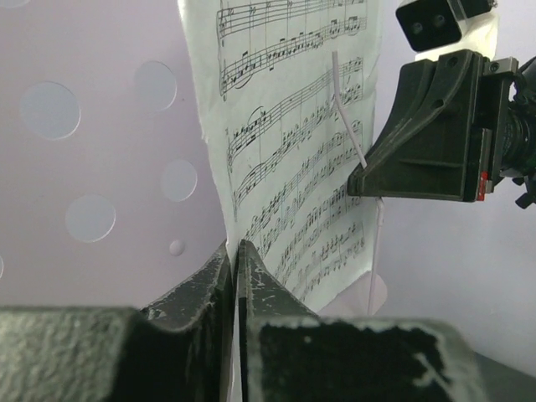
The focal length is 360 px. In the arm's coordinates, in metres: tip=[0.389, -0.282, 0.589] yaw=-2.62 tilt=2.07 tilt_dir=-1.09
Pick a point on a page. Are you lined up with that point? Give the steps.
Page: at (262, 43)
Going straight down, the gripper lands at: (238, 245)
Error right in the image ≈ 0.014 m
Error up in the image ≈ 0.016 m
Image right, in the arm's axes = (cos(yaw), sin(yaw)) = (cos(-2.62), sin(-2.62)) = (-0.867, -0.498)
Image up, in the arm's axes = (-sin(yaw), cos(yaw)) = (0.498, -0.867)
Move = error right · image right + error up · image up = 0.014 · (-0.867, -0.498) + 0.016 · (0.498, -0.867) = (-0.004, -0.021) m
Goal = tip + move = (0.389, -0.282) + (-0.004, -0.021) = (0.385, -0.303) m
Distance to move = √((-0.004)² + (-0.021)²) = 0.021 m
Lined up (within 0.02 m)? 0.021 ≥ 0.02, so no
